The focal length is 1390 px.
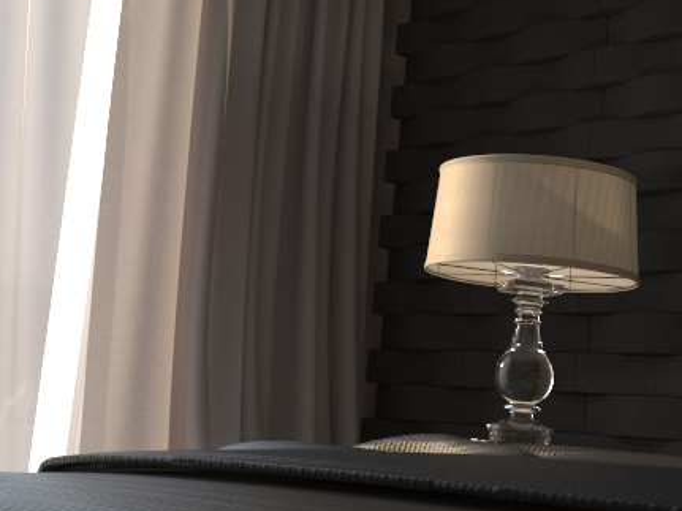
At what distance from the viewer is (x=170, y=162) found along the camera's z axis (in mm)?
3656

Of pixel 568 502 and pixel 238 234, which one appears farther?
pixel 238 234

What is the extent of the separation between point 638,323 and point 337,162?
1.20 metres

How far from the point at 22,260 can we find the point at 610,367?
146 cm

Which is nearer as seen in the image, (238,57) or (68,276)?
(68,276)

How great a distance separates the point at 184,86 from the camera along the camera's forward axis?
3.69 metres

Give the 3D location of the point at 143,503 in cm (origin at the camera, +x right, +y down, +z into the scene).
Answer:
(-17, 21, 120)

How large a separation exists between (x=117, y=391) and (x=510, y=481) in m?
2.60

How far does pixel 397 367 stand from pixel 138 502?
2.85 metres

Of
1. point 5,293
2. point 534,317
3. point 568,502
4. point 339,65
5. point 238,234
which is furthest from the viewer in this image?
point 339,65

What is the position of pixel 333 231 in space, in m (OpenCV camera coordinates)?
(-0.02, -0.07, 4.17)

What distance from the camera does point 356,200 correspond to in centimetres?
416

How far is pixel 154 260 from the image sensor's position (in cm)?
362

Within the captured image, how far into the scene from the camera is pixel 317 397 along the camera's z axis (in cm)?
398

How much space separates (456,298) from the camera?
3872mm

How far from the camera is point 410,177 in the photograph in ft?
13.5

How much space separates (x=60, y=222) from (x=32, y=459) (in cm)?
58

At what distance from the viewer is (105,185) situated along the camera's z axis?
3.55 m

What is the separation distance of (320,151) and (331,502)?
9.68 feet

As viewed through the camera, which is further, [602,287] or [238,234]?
[238,234]

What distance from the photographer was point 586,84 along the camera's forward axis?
3613mm

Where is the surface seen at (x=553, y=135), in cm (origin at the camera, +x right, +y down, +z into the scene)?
(57, -32, 372)

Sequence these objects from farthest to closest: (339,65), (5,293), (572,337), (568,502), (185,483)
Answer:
1. (339,65)
2. (572,337)
3. (5,293)
4. (185,483)
5. (568,502)
